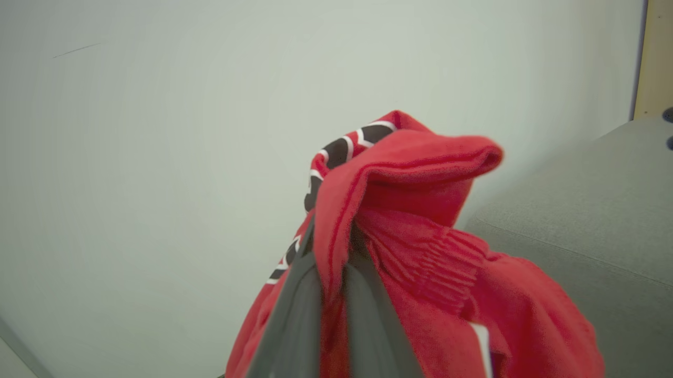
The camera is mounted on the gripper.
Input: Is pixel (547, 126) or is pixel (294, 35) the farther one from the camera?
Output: pixel (547, 126)
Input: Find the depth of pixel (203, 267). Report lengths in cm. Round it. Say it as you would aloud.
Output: sixty-seven centimetres
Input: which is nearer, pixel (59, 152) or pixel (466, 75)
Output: pixel (59, 152)
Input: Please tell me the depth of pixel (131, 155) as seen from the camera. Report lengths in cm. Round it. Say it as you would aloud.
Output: fifty-six centimetres
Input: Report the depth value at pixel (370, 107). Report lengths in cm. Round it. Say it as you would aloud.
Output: seventy-four centimetres
